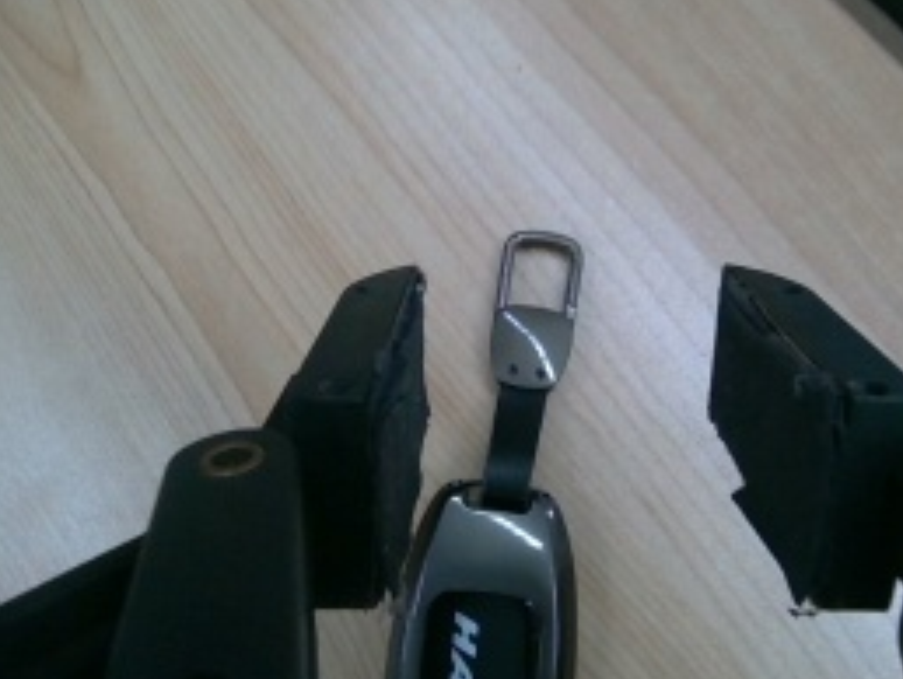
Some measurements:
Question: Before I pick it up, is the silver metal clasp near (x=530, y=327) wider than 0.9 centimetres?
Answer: yep

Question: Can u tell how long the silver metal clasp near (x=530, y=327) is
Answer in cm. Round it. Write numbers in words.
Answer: four centimetres

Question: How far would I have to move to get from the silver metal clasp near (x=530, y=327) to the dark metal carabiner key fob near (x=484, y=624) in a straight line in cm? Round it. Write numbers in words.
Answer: seven centimetres

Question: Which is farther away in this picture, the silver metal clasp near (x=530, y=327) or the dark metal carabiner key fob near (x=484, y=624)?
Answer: the silver metal clasp

